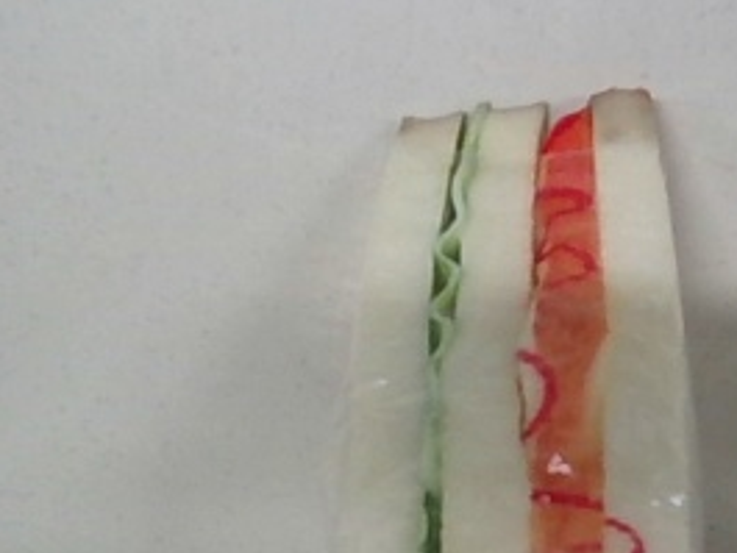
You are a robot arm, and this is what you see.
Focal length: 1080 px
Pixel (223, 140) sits eight inches from the camera.
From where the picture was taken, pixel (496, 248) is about seven inches away.
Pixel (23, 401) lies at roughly nine inches from the camera.
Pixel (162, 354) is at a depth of nine inches.
